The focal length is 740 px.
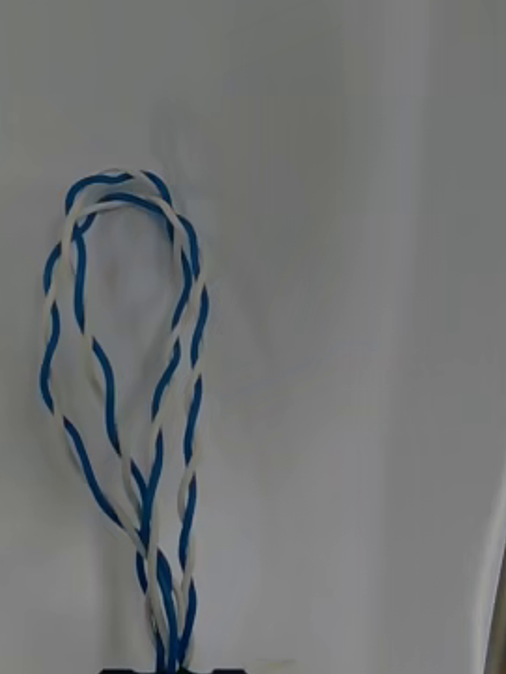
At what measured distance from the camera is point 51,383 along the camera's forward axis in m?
0.117

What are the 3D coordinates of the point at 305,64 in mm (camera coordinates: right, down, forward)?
(8, -41, 111)

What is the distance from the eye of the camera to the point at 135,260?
4.50 inches

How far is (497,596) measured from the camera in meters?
0.143

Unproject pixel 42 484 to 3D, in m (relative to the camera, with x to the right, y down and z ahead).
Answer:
(-0.036, 0.025, 0.122)

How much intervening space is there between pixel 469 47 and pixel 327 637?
0.344ft

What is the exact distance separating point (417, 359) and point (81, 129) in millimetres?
66

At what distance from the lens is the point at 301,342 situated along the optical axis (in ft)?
0.403

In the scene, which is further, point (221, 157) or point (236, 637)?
point (236, 637)

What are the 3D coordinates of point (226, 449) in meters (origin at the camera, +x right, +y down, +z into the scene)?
(-0.005, 0.019, 0.126)

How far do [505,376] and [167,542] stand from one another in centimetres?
6.5

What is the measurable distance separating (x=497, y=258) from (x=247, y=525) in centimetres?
6.2

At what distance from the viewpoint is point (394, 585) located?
139 mm

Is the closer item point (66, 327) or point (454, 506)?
point (66, 327)

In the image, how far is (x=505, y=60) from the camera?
0.381 ft

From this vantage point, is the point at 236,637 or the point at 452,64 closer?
the point at 452,64

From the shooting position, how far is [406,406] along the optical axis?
0.425 ft

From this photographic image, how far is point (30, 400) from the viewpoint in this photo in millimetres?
117

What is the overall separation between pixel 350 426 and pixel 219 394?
2.4cm

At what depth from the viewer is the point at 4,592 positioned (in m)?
0.126
